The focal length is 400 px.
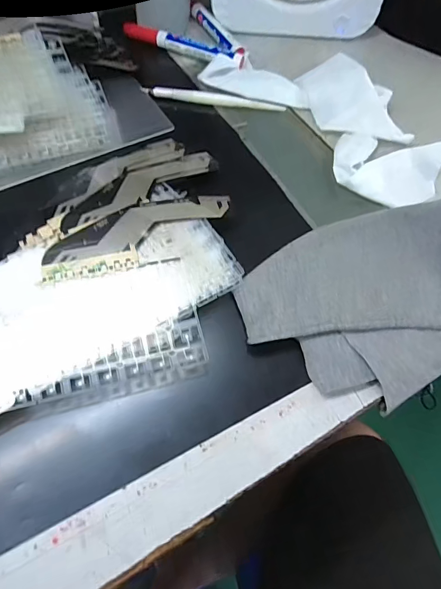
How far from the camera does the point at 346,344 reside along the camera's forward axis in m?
0.27

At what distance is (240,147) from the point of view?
0.37 meters

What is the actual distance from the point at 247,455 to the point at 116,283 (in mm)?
138

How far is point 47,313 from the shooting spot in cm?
25.2

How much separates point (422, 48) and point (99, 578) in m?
0.62

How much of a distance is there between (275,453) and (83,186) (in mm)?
235

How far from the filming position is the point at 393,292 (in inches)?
11.82

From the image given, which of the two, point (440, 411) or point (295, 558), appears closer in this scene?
point (295, 558)

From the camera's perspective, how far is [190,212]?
301 millimetres

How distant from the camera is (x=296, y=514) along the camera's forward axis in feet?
1.86

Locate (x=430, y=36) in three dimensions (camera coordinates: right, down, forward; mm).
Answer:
(254, -312, 484)

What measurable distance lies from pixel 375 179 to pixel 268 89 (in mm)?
153

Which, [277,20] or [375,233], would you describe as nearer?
[375,233]

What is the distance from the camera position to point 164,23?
0.46 meters

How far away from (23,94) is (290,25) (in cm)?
32.2

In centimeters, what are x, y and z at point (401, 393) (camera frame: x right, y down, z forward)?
(12.3, 6.7, 27.1)

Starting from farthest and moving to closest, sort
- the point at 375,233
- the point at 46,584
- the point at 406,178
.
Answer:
the point at 406,178 → the point at 375,233 → the point at 46,584

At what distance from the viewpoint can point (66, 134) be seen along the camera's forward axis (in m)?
0.34

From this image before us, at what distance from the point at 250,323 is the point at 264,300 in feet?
0.07

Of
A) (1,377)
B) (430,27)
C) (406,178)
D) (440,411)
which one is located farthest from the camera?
(440,411)

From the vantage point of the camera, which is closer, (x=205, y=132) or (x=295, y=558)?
(x=205, y=132)

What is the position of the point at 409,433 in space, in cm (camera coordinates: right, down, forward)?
(51.2, 37.5, 108.0)

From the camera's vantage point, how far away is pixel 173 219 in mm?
295
